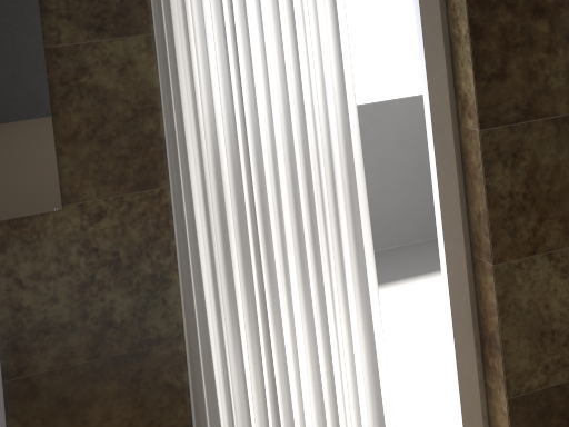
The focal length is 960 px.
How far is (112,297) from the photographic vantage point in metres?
2.32

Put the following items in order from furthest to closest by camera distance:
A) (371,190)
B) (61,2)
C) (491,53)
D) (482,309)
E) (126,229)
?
(371,190) → (482,309) → (491,53) → (126,229) → (61,2)

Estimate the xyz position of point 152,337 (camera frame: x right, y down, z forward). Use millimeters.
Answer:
(-299, 272, 2368)

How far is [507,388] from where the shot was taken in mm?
2674

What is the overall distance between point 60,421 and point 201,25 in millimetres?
933

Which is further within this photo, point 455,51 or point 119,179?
point 455,51

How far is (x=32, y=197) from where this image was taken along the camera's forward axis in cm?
221

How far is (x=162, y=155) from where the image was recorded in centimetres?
228

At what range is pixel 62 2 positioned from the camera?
84.3 inches

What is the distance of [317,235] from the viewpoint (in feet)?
7.84

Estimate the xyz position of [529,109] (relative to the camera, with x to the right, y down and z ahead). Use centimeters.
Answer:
(65, -27, 253)

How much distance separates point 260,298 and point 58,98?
2.18ft

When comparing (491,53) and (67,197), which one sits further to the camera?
(491,53)

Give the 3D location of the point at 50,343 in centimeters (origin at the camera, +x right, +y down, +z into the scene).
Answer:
(-51, 27, 230)

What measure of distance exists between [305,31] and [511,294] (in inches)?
35.8

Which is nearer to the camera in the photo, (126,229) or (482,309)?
(126,229)

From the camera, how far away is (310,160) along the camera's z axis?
238 cm

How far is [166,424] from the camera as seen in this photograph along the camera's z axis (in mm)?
2421

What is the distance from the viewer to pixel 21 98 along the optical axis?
2158mm

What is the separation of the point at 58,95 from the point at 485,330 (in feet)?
4.30

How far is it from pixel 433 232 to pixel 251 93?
10.8 feet

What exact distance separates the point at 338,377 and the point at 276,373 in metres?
0.16

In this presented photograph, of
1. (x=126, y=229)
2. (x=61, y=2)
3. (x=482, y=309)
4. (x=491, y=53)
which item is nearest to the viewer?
(x=61, y=2)
